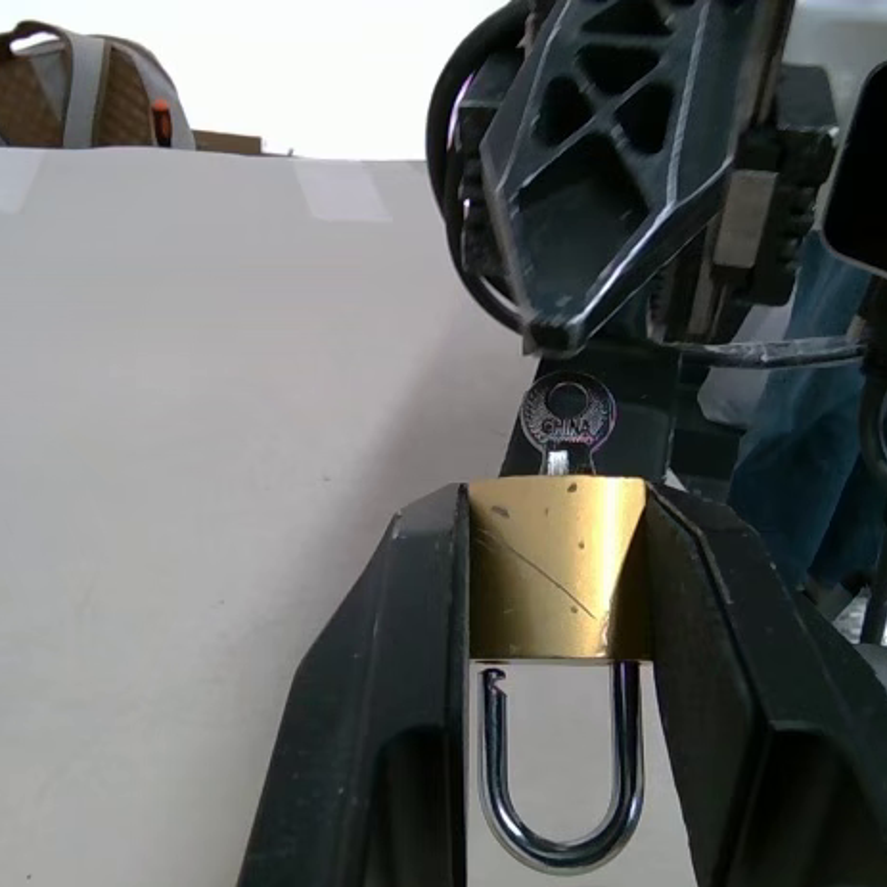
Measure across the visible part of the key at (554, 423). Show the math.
Physical size: about 1.5 cm
Endpoints: (522, 423), (614, 423)
Size in pixels = 614 - 522 = 92 px
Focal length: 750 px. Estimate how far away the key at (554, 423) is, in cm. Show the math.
Distance = focal length * physical size / size in pixels = 750 * 1.5 / 92 = 12.2 cm
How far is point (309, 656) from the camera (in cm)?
7.2
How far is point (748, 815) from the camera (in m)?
0.068
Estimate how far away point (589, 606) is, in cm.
9.1
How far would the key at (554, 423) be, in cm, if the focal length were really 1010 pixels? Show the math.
Distance = focal length * physical size / size in pixels = 1010 * 1.5 / 92 = 16.5 cm
